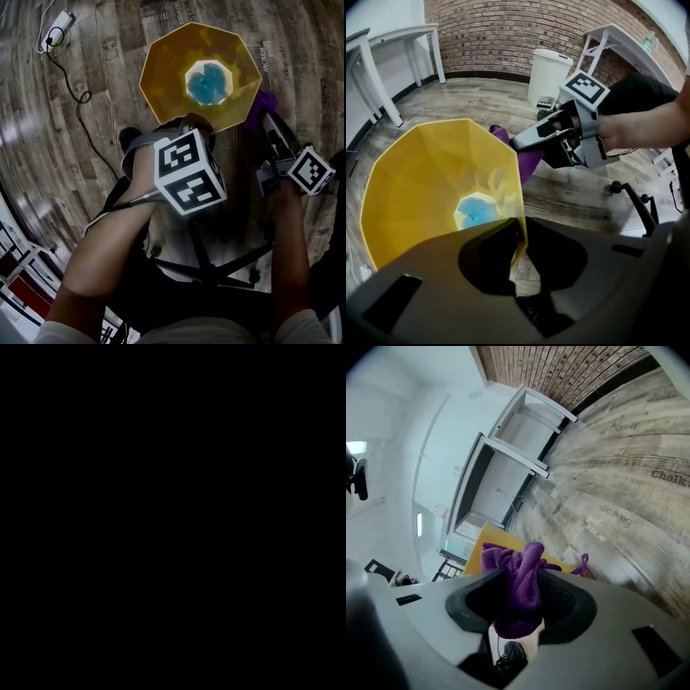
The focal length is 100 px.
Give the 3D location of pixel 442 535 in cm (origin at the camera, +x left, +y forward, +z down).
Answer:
(219.0, 253.8, 51.0)

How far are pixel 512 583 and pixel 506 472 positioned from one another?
1697mm

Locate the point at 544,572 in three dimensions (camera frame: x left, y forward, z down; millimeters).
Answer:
(-24, 84, 50)

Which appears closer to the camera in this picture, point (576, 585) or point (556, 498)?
point (576, 585)

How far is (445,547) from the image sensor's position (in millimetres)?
2712

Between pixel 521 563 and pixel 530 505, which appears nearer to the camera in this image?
pixel 521 563

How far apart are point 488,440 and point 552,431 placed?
1.209 meters

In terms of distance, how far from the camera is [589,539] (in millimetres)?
270

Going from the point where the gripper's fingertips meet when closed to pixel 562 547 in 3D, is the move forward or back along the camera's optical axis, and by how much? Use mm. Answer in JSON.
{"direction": "forward", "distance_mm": 261}

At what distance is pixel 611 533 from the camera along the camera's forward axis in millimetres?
208

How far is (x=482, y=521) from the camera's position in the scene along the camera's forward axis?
179.6 centimetres

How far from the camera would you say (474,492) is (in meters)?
1.518

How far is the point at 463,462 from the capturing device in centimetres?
143.7

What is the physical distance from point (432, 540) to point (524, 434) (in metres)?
3.604

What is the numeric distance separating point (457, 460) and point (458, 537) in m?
1.234

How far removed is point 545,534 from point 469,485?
1.033 meters

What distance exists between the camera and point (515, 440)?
4.414 ft

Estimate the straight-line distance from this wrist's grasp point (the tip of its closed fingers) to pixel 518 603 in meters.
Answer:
0.039

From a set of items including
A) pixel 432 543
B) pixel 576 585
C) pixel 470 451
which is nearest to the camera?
pixel 576 585

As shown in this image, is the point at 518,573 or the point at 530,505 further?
the point at 530,505

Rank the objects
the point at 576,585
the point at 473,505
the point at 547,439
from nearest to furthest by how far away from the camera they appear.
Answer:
1. the point at 576,585
2. the point at 547,439
3. the point at 473,505

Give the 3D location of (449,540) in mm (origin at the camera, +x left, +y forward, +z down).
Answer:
(2015, 2614, 672)

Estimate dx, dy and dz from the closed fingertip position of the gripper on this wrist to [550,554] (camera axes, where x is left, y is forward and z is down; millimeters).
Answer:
(-145, 309, 107)

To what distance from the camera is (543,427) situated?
1.270 m

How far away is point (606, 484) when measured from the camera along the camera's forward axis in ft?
0.909

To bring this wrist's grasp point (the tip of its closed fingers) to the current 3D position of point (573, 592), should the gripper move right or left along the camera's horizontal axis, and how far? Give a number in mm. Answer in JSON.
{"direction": "right", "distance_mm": 36}

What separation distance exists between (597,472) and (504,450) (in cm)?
77.9
